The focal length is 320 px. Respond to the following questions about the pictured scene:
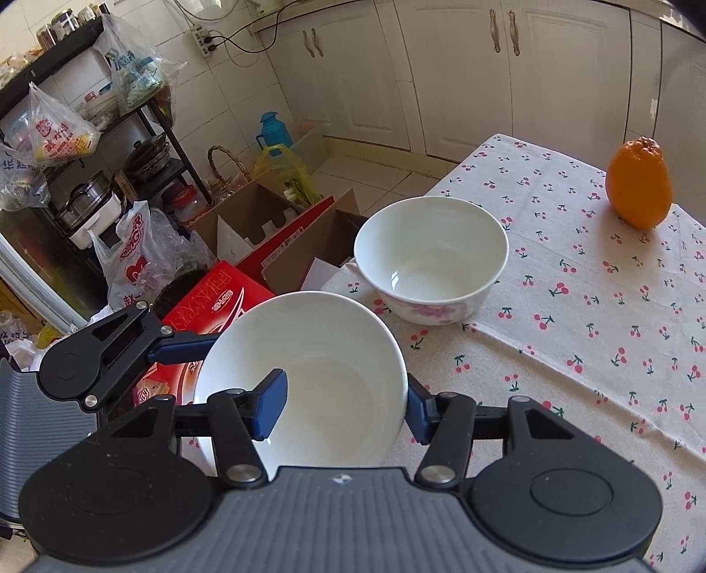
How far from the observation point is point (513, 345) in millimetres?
209

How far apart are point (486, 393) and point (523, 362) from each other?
3.6 centimetres

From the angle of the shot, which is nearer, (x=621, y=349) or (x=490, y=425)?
(x=490, y=425)

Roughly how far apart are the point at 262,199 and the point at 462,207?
0.840 m

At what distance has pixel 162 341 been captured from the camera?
16.6 centimetres

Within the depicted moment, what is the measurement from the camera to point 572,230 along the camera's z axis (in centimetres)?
25.6

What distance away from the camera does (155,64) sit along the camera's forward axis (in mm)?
710

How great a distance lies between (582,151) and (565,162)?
653mm

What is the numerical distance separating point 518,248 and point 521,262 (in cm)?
1.6

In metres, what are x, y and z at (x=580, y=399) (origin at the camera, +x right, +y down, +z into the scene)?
(0.162, 0.066, 0.173)

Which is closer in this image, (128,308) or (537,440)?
(537,440)

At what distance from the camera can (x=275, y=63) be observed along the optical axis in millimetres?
1346

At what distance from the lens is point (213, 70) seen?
1202 millimetres

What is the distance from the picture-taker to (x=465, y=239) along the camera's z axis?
0.244 meters

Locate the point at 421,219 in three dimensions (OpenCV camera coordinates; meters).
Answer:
(0.065, -0.068, 0.257)

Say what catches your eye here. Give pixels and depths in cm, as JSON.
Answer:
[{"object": "bench", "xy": [574, 309], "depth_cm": 21.3}]

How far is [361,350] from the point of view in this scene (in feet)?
0.515

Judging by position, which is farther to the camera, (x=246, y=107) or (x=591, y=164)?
(x=246, y=107)
